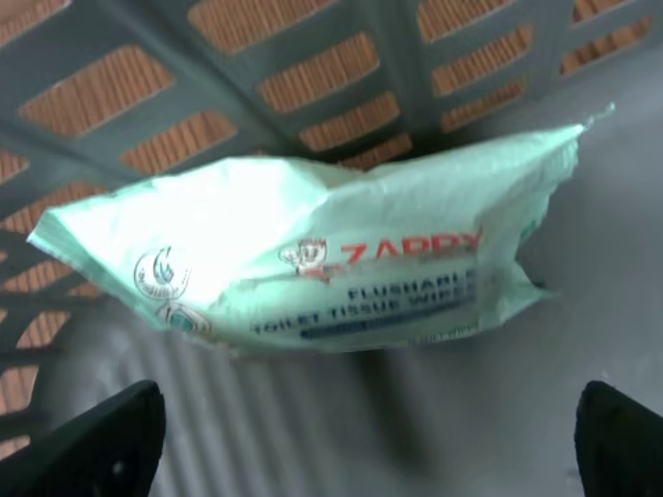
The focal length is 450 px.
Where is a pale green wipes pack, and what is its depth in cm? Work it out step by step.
Pixel: (271, 254)
Edges: (84, 274), (532, 231)
Size in pixels = √((532 - 84)² + (274 - 231)²) = 450 px
True size ≈ 11.3 cm
Depth = focal length · true size / size in pixels = 450 · 11.3 / 450 = 11.3 cm
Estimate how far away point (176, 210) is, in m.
0.107
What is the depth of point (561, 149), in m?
0.095
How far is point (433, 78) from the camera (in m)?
0.113
